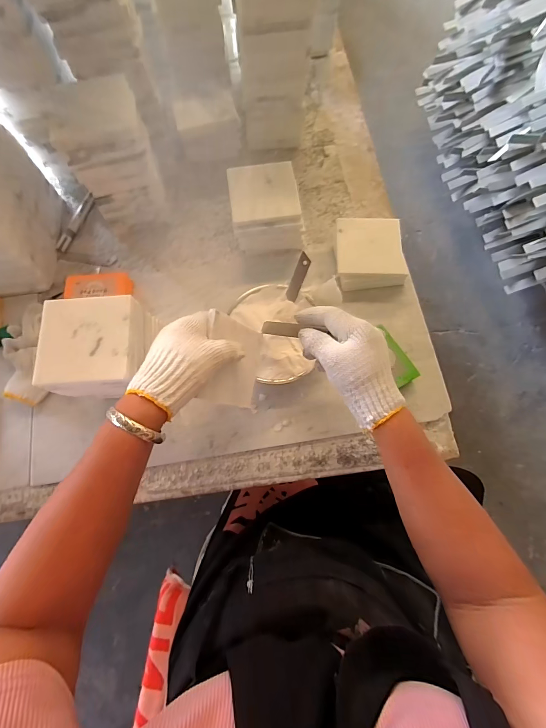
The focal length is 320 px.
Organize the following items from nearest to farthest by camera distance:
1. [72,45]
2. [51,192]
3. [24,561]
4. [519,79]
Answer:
[24,561]
[72,45]
[51,192]
[519,79]

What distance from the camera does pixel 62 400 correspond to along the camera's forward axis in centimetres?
47.9

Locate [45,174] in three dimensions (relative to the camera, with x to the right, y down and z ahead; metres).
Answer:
(-0.409, -0.341, 0.574)

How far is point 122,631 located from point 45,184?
4.639 ft

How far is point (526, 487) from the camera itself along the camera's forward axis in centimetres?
122.5

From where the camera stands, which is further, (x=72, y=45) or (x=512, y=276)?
(x=512, y=276)

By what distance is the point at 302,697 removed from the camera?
213 millimetres

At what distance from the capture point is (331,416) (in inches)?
18.30

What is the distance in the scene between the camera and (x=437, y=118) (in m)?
1.509

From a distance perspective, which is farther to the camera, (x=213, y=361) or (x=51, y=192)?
(x=51, y=192)

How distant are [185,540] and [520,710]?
1.157m

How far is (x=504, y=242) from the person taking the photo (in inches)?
54.36

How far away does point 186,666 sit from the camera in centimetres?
34.4

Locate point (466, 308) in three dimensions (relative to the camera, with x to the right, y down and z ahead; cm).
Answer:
(88.4, -25.5, 146.3)

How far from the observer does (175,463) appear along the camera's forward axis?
1.510 feet

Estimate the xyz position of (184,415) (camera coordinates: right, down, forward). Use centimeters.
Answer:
(-13.1, 7.6, 47.4)

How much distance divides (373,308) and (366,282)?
0.043 meters

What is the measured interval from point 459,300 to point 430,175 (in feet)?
2.181

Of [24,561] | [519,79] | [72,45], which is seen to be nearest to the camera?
[24,561]

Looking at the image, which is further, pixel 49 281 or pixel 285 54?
pixel 49 281

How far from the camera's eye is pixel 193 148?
582 millimetres

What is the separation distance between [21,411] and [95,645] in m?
1.153

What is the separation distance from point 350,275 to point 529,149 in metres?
1.251
